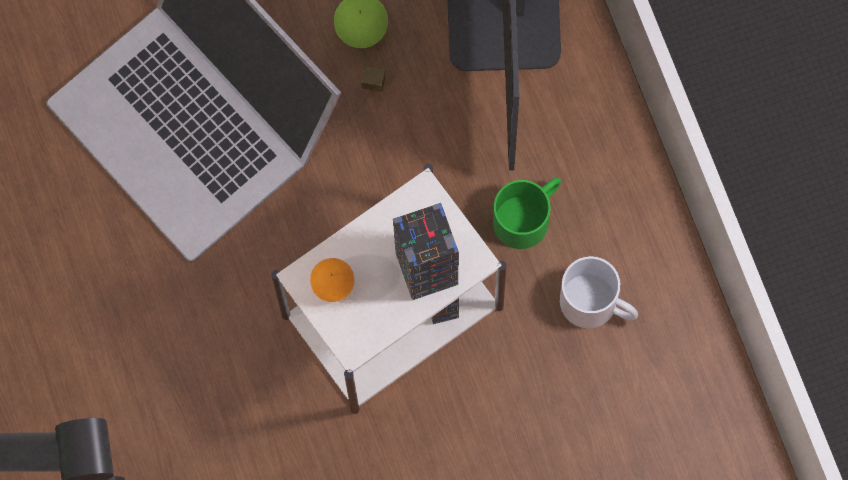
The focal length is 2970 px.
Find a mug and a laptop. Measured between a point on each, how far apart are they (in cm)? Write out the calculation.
Mug: pixel (523, 212), depth ≈ 445.5 cm
Laptop: pixel (199, 115), depth ≈ 448.8 cm
Gap in the image plane ≈ 51.0 cm
Depth gap = 448.8 − 445.5 = 3.3 cm
Total distance = √(gap in the image plane² + depth gap²) = √(51.0² + 3.3²) = 51.1 cm
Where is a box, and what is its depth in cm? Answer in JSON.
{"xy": [426, 251], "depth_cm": 397.4}
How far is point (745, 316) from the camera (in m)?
4.374
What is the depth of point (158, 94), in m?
4.497
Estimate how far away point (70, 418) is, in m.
4.390
